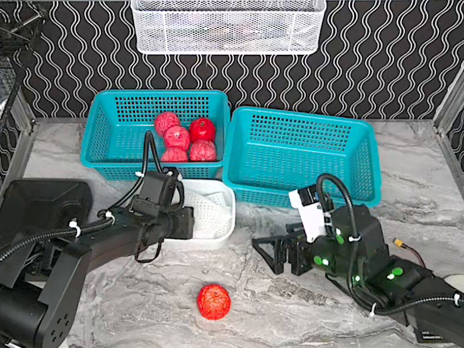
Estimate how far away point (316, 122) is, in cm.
110.0
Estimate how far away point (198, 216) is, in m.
0.969
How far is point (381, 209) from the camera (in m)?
1.049
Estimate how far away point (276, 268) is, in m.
0.731
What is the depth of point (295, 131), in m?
1.124
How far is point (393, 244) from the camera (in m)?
0.988
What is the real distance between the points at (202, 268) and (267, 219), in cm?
19.7
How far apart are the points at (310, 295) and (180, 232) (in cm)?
30.8
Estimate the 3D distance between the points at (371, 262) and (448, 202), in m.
0.553
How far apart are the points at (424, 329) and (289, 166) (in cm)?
60.7
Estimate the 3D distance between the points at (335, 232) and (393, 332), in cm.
36.3
